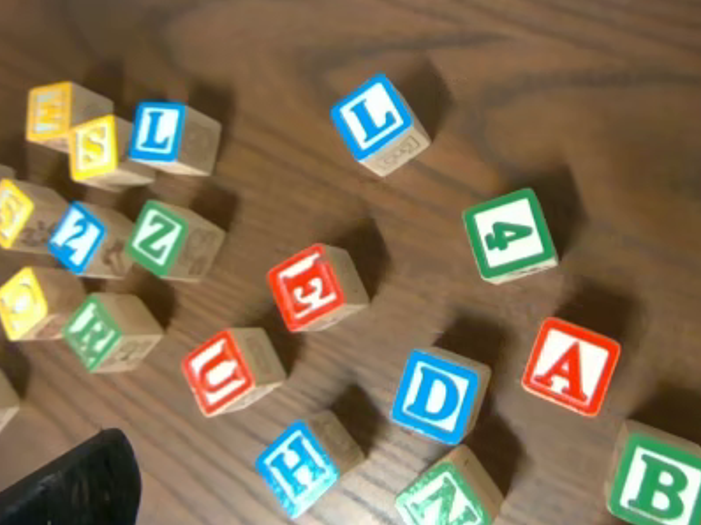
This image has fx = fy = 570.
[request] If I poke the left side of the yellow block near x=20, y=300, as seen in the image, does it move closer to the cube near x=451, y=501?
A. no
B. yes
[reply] B. yes
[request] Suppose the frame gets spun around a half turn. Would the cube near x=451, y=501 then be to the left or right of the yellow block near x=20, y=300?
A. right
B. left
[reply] B. left
